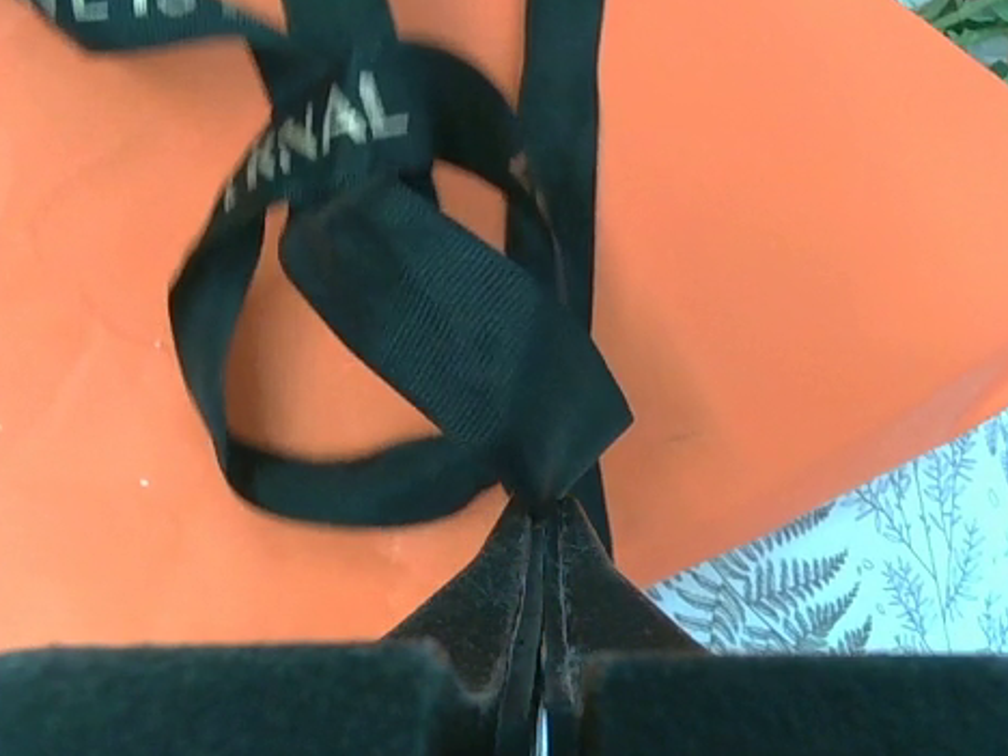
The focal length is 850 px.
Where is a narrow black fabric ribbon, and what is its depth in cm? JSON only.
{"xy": [474, 332], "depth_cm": 15.5}
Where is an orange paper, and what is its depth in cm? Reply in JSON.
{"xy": [858, 250], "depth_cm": 25.5}
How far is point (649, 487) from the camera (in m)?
0.239
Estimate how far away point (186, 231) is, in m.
0.200
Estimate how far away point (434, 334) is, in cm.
15.6
